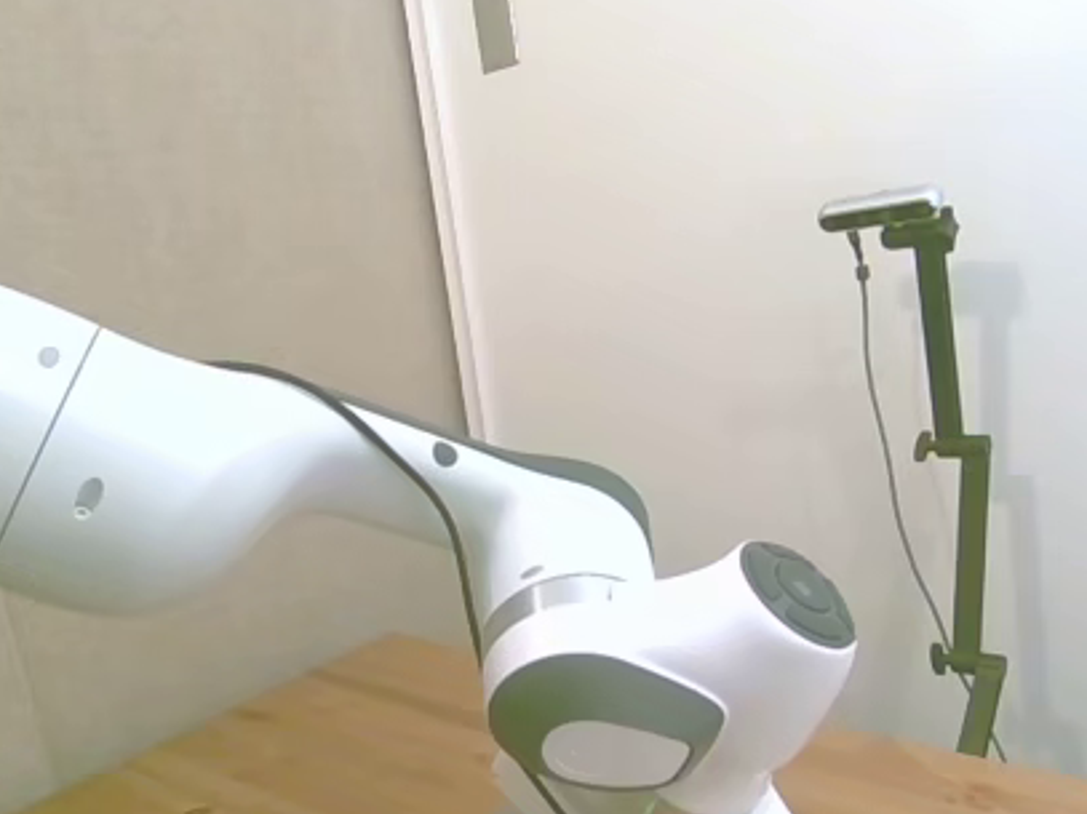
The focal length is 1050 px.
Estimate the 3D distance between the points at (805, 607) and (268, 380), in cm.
26.4
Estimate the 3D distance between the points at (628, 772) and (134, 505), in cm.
25.0
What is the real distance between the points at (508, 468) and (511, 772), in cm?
21.3
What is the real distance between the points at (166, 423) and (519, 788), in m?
0.359
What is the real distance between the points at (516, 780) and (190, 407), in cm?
34.9
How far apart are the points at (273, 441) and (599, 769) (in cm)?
21.0
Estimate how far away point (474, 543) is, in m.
0.560
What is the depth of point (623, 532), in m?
0.539
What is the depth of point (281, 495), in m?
0.437
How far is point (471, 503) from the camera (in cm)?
54.3
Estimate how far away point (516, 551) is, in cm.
52.7
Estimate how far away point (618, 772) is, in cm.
49.0
